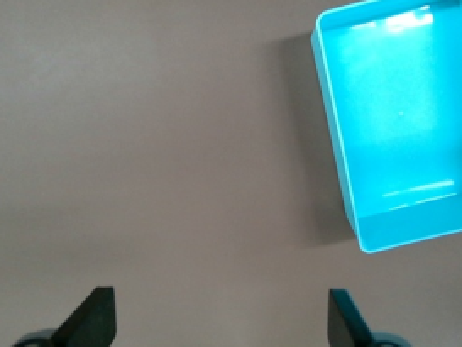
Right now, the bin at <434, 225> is 437 millimeters from the gripper tips.
